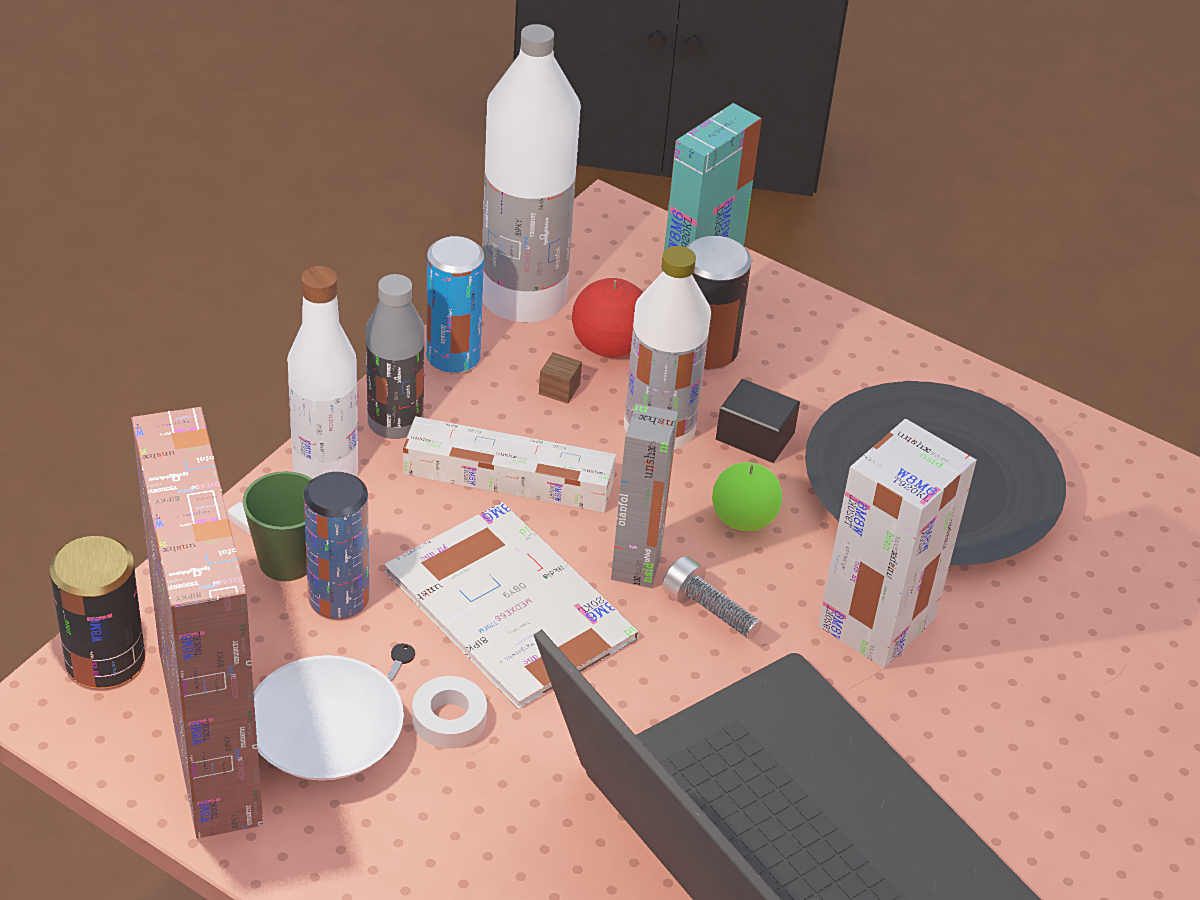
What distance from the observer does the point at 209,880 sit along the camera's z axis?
5.474ft

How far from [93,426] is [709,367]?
1.393 m

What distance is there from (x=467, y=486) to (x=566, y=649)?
8.71 inches

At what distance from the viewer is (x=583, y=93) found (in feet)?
11.984

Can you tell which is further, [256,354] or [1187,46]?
[1187,46]

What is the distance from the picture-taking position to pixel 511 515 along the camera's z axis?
1956mm

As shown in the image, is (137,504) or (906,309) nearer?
(137,504)

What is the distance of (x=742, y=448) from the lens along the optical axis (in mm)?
2048

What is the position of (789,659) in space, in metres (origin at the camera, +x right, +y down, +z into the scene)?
(0.162, 0.179, 1.852)

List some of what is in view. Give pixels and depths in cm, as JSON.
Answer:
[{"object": "bowl", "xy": [326, 717], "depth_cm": 178.4}]

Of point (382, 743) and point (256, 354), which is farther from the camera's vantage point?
point (256, 354)

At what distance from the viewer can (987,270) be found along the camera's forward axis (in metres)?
3.624

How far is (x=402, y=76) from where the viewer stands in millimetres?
3920

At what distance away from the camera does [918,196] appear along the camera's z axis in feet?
12.336

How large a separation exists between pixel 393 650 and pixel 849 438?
501 millimetres

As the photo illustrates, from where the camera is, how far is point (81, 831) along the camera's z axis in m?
2.698

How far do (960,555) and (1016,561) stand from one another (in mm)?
59

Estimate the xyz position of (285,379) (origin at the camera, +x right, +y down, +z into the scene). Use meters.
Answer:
(-0.483, -0.108, 3.318)
